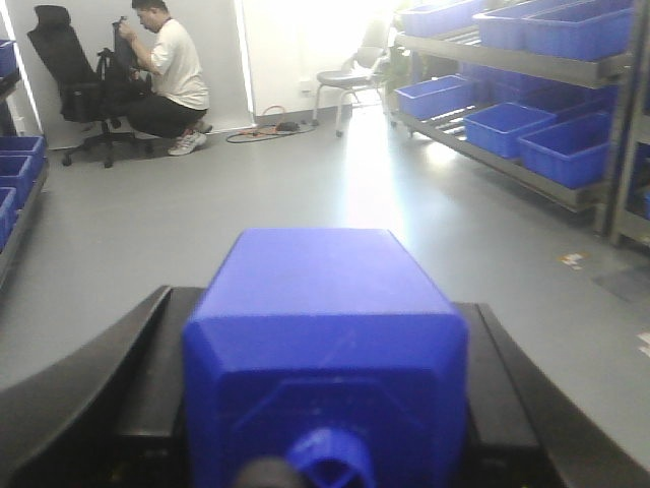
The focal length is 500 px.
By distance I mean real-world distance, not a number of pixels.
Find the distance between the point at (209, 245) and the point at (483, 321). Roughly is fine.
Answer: 8 feet
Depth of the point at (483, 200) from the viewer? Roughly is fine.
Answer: 9 feet
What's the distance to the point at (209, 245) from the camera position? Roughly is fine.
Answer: 8 feet
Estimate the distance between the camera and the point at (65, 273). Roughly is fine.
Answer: 7 feet
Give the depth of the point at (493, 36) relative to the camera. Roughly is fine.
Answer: 8 feet
